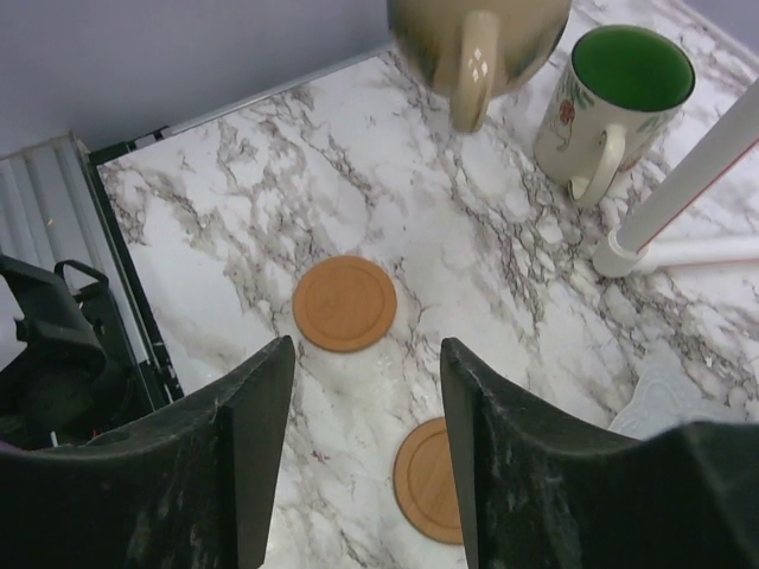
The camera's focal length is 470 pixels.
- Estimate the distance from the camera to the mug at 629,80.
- roughly 0.44 m
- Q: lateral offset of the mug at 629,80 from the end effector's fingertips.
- right 0.24 m
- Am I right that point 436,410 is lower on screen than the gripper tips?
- yes
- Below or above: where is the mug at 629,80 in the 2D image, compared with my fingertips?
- above
